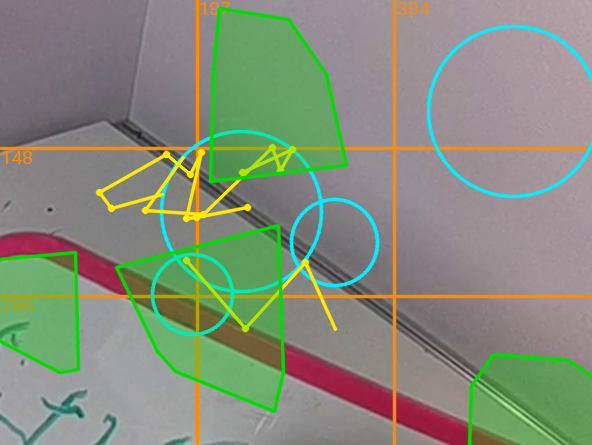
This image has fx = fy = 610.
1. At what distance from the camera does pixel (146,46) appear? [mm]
745 mm
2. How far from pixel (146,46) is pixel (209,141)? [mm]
158 mm
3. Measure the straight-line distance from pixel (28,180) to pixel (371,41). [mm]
374 mm
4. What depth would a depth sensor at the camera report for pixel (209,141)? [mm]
725 mm
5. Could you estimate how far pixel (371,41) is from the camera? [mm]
554 mm
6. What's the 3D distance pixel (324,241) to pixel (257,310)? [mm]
152 mm
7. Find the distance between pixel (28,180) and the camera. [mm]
591 mm
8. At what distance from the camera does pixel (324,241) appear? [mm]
661 mm
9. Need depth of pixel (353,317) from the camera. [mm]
568 mm
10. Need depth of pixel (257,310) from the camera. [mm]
537 mm
